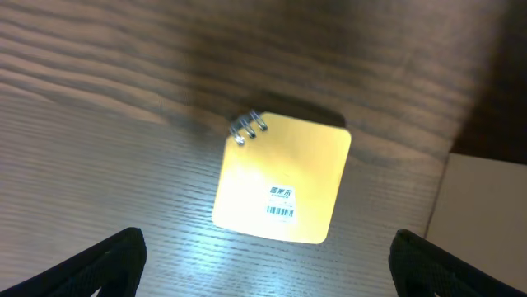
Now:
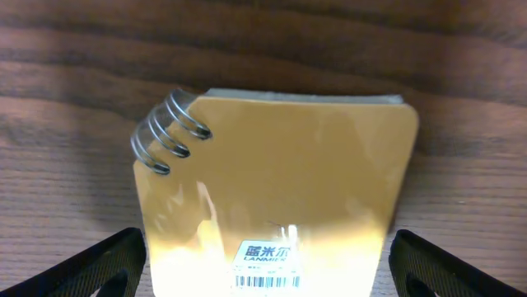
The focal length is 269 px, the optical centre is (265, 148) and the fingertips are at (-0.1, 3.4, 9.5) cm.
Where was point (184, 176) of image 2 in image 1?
[251, 147]
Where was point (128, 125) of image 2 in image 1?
[217, 118]
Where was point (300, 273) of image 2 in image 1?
[294, 208]
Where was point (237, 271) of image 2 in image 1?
[265, 202]
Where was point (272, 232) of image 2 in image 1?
[285, 181]
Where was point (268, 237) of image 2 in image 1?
[282, 183]
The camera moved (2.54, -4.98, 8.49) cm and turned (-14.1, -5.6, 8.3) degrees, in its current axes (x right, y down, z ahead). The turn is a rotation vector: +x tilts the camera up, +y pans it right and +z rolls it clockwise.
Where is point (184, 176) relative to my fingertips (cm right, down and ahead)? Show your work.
Match in image 1: (251, 147)
Lens distortion: small
Without the rotation = (251, 147) rotated by (14.1, 5.6, -8.3) degrees = (272, 80)
Parallax in y = 80 - 176 = -96 px
Pixels from centre = 80 - 148 = -68 px
Depth = (focal length · move down - pixels from centre · move ahead) / parallax = (269 · (-4.98) - (-68) · 8.49) / (-96) = (-1339.62 - (-577.32)) / (-96) = -762.3 / (-96) = 7.9 cm
Right of the camera = (x - centre x) · depth / focal length = (184 - 265) · 7.9 / 269 = -2.4 cm
Down from the camera = (y - centre y) · depth / focal length = (176 - 148) · 7.9 / 269 = 0.8 cm
Offset = (right, down, depth) - fingertips = (-2.4, 0.8, 7.9) - (-0.1, 3.4, 9.5) = (-2.3, -2.6, -1.6) cm
Between the fingers? no
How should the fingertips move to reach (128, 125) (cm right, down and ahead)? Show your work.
Match in image 1: (217, 118)
Lens distortion: small
Without the rotation = (217, 118) rotated by (14.1, 5.6, -8.3) degrees = (233, 55)
Parallax in x = 233 - 128 = 105 px
Pixels from centre = 233 - 265 = -32 px
Depth = (focal length · move right - pixels from centre · move ahead) / parallax = (269 · 2.54 - (-32) · 8.49) / 105 = (683.26 - (-271.68)) / 105 = 954.94 / 105 = 9.1 cm
Right of the camera = (x - centre x) · depth / focal length = (128 - 265) · 9.1 / 269 = -4.6 cm
Down from the camera = (y - centre y) · depth / focal length = (125 - 148) · 9.1 / 269 = -0.8 cm
Offset = (right, down, depth) - fingertips = (-4.6, -0.8, 9.1) - (-0.1, 3.4, 9.5) = (-4.5, -4.2, -0.4) cm
Between the fingers? no
